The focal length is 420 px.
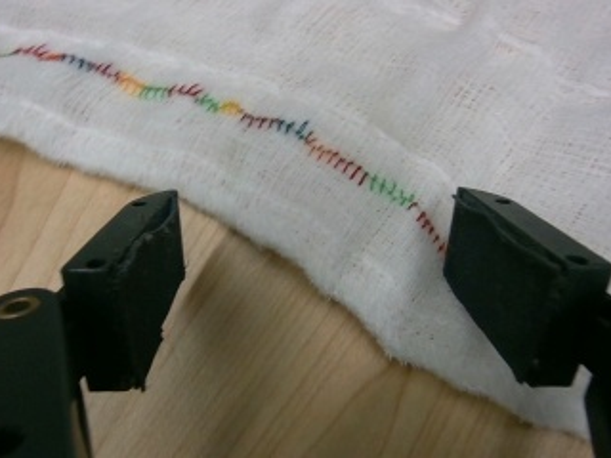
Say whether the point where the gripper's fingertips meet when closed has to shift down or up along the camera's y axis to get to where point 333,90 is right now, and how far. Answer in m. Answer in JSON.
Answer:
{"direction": "up", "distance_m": 0.037}

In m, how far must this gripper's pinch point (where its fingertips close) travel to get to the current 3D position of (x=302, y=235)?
0.008

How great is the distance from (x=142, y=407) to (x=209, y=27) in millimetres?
116

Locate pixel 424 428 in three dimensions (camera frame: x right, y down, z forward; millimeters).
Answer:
(27, 46, 96)

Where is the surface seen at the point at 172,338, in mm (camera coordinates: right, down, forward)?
(-34, 28, 104)

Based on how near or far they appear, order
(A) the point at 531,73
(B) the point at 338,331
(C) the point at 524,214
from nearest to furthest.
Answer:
1. (C) the point at 524,214
2. (B) the point at 338,331
3. (A) the point at 531,73

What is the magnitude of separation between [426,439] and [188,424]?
0.056m

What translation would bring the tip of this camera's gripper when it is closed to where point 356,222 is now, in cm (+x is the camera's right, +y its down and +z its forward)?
(1.3, 0.3, 0.5)

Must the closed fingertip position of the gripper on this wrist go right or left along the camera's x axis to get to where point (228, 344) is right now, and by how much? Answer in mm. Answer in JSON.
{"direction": "left", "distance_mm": 20}

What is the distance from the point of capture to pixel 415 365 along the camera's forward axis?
101 millimetres

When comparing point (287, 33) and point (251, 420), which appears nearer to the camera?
point (251, 420)

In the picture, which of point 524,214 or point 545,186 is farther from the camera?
point 545,186

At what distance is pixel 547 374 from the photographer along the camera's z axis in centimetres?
7.4

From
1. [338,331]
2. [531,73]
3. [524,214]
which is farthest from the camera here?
[531,73]

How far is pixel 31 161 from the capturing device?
0.398ft

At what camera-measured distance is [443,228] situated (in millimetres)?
112

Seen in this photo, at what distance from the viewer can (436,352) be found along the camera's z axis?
4.00 inches

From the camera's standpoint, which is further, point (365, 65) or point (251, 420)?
point (365, 65)

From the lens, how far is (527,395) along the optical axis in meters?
0.098

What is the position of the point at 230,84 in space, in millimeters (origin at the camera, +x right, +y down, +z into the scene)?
(-24, -45, 128)

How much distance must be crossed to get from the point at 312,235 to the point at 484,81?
0.232 ft

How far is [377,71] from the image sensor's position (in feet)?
0.420

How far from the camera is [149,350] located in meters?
0.076

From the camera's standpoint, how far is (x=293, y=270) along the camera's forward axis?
0.357 ft

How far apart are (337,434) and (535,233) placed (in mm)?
61

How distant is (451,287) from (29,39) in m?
0.156

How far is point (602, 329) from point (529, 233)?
18mm
